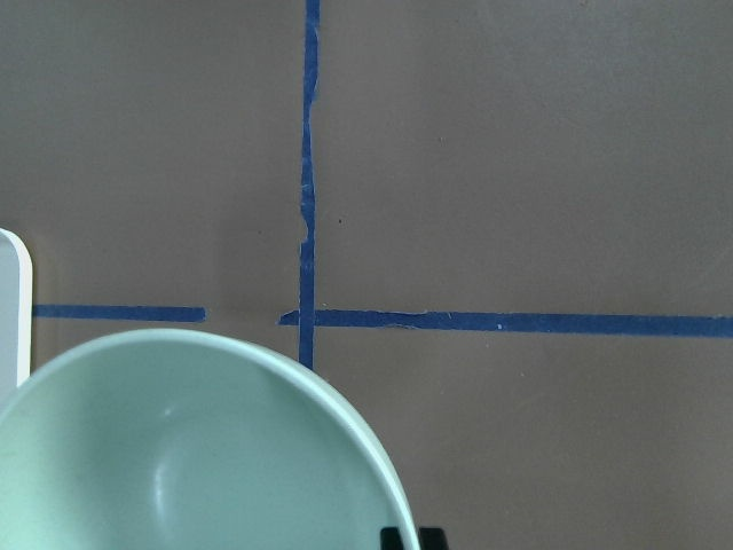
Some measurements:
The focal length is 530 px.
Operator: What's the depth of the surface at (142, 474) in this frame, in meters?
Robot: about 0.190 m
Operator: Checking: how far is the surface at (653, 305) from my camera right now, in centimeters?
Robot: about 26.2 cm
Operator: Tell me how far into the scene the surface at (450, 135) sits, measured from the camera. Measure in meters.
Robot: about 0.297 m
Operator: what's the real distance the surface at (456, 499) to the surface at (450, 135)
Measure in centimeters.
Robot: about 20.0 cm
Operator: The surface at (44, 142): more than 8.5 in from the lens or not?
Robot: yep
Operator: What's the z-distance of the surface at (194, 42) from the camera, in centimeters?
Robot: about 35.6 cm
